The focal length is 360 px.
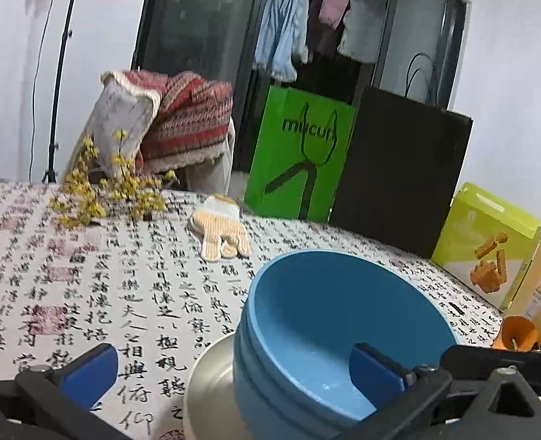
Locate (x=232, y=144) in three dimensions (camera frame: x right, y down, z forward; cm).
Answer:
(-14.5, -29.5, 139.8)

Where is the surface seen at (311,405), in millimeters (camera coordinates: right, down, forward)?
(21, 88, 158)

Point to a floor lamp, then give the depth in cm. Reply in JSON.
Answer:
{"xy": [62, 54], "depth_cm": 144.6}

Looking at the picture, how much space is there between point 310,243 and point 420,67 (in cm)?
253.7

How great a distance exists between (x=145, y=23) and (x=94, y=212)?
5.627 feet

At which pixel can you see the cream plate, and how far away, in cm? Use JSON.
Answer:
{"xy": [211, 395], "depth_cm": 25.2}

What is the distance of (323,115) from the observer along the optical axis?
74.6cm

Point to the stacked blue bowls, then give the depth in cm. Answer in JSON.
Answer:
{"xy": [339, 342], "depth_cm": 28.6}

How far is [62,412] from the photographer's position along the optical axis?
0.203 feet

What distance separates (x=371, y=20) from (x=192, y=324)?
3336mm

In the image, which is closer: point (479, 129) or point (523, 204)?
point (523, 204)

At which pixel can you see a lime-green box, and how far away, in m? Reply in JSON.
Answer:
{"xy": [485, 244], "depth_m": 0.670}

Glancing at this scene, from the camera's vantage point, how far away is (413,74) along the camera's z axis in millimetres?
2575

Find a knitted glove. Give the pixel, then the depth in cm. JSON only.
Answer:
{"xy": [220, 228], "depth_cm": 61.6}

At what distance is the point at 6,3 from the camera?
1058 millimetres

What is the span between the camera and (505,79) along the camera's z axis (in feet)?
8.290

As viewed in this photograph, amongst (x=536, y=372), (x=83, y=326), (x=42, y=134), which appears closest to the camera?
(x=536, y=372)

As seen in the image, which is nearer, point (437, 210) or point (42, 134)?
point (437, 210)

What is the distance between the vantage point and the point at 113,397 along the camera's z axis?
25.4cm

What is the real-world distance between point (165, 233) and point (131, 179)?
4.59 inches

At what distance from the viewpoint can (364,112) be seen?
0.770 m

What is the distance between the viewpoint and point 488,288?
0.651 meters

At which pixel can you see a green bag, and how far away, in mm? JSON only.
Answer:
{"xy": [297, 154], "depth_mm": 758}
